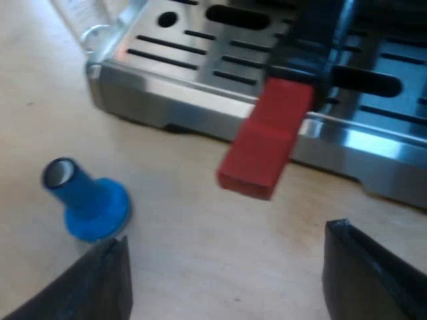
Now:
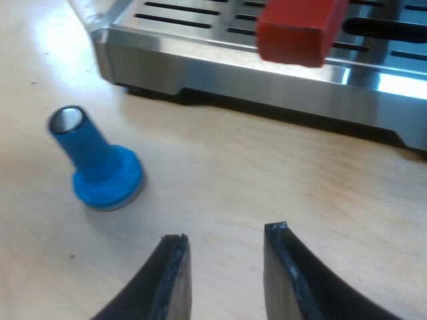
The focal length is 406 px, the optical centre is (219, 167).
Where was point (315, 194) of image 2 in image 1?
[287, 229]
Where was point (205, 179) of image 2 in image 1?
[189, 211]
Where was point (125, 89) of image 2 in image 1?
[116, 115]
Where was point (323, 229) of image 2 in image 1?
[292, 264]
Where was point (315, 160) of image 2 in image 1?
[288, 195]
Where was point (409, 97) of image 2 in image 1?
[370, 153]
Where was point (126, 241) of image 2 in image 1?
hidden
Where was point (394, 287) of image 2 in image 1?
out of view
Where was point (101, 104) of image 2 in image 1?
[92, 129]
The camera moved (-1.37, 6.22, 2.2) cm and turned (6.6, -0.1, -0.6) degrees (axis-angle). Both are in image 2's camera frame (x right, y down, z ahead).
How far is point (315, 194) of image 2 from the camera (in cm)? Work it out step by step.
Same point in image 1: (287, 229)
Lens distortion: small
Without the rotation = (287, 229) rotated by (-6.6, 0.1, 0.6) degrees = (289, 279)
Shift in y = 279 − 194 = 85 px
Pixels from centre = 279 − 167 = 112 px
Depth = (focal length × move down − pixels from centre × move ahead) / shift = (406 × 6.22 − 112 × 2.2) / 85 = (2525.32 − 246.4) / 85 = 2278.92 / 85 = 26.8 cm
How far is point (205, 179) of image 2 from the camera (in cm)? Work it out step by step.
Same point in image 1: (189, 211)
Lens distortion: small
Without the rotation = (189, 211) rotated by (-6.6, 0.1, 0.6) degrees = (188, 259)
Shift in y = 259 − 179 = 80 px
Pixels from centre = 259 − 167 = 92 px
Depth = (focal length × move down − pixels from centre × move ahead) / shift = (406 × 6.22 − 92 × 2.2) / 80 = (2525.32 − 202.4) / 80 = 2322.92 / 80 = 29.0 cm
